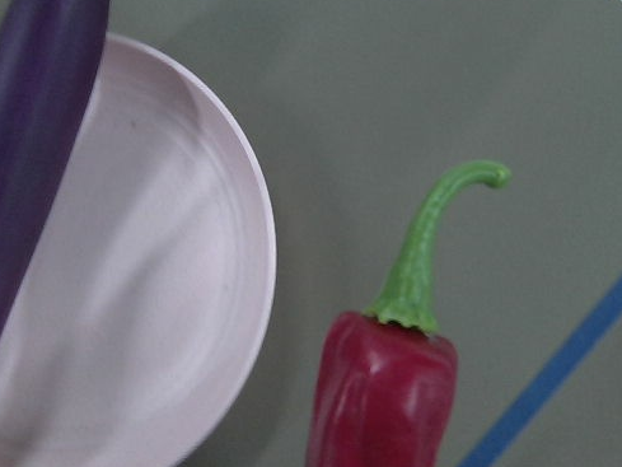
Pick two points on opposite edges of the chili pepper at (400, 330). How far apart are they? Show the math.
Physical size ≈ 2.4 cm
Opposite edges: (339, 315), (449, 342)
Size in the image = √((449 − 339)² + (342 − 315)²) = 113 px
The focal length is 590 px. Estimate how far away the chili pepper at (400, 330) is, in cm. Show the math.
Distance from the camera = focal length × physical size ÷ size in the image = 590 × 2.4 ÷ 113 = 12.5 cm
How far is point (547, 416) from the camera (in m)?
0.25
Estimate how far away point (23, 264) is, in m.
0.24
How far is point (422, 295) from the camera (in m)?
0.13
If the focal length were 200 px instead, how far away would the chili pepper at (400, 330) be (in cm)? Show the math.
Distance from the camera = focal length × physical size ÷ size in the image = 200 × 2.4 ÷ 113 = 4.2 cm
